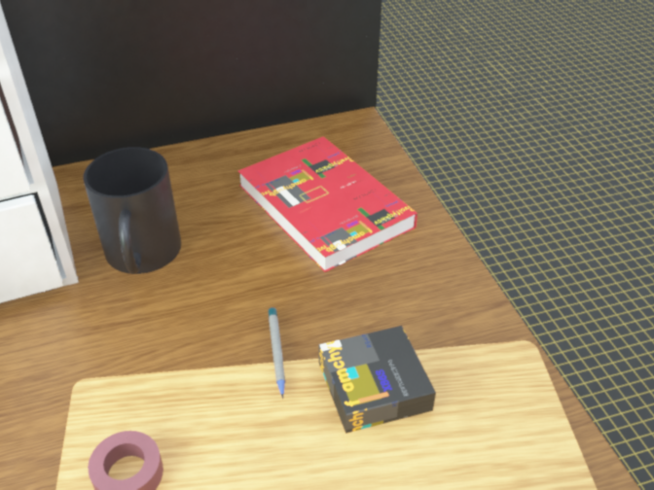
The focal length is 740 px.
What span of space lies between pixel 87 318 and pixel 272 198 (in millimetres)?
235

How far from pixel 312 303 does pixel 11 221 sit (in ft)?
0.955

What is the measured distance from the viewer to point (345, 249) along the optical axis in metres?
0.759

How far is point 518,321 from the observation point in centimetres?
70.9

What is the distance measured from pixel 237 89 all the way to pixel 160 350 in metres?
0.384

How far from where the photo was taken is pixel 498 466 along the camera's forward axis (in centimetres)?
59.4

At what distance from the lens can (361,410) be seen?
0.599 metres

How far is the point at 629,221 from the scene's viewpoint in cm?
195.7

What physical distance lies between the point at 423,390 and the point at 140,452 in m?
0.235

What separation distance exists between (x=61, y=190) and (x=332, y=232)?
1.094ft

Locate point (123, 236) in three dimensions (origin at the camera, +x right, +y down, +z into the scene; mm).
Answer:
(-190, -8, 680)

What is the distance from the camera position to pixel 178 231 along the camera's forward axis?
30.39 inches

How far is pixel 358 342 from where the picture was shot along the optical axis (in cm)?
65.0

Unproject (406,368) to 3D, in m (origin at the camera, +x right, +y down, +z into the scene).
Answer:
(0.067, 0.105, 0.629)

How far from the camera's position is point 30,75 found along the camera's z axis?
827mm

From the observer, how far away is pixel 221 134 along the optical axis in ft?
3.153

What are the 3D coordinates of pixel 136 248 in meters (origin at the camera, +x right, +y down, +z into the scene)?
(-0.190, 0.003, 0.731)
